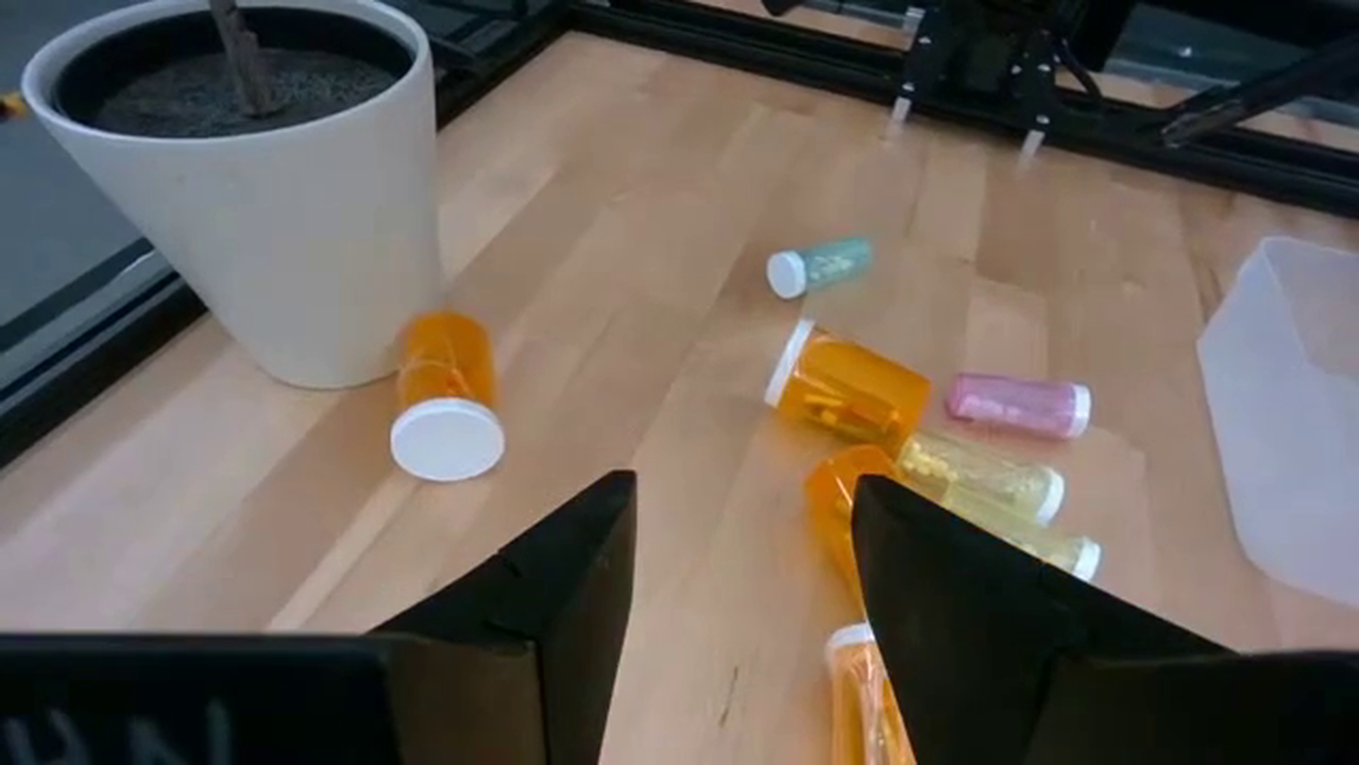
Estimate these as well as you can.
Input: How far does the orange bottle at x=446, y=428 extend at its longest (cm)?
Output: 7.6
Input: will need to grip the orange bottle at x=446, y=428, how wide is it
Answer in cm.
Output: 3.9
Input: how far away is the white pot at x=285, y=213 from the pink bottle at x=1041, y=406
Answer in cm.
Output: 34.2
